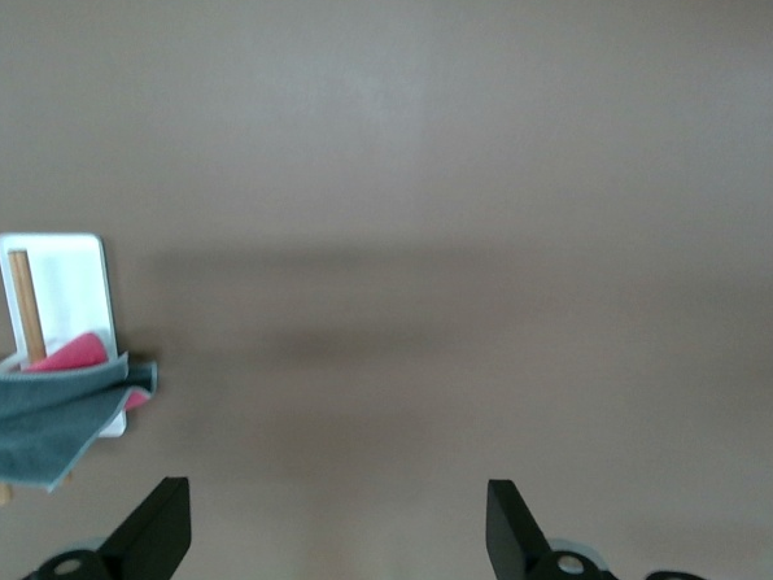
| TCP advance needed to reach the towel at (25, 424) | 0.30 metres |
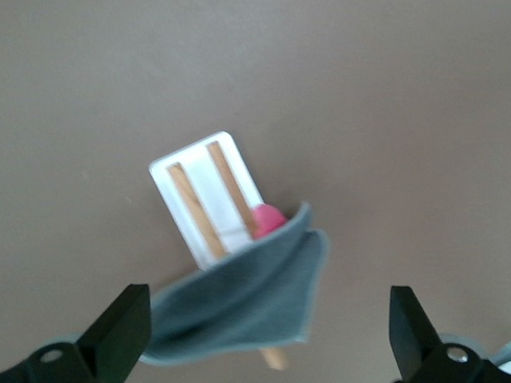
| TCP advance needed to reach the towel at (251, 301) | 0.23 metres |
